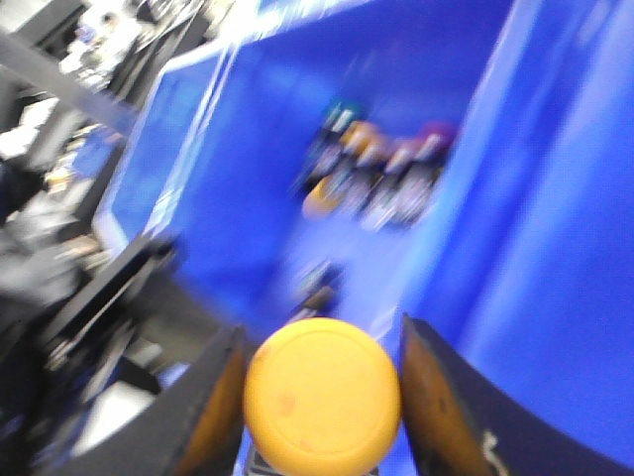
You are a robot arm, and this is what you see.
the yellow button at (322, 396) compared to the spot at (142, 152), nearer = the yellow button at (322, 396)
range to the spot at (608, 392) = 213 mm
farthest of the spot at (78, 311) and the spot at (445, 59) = the spot at (445, 59)
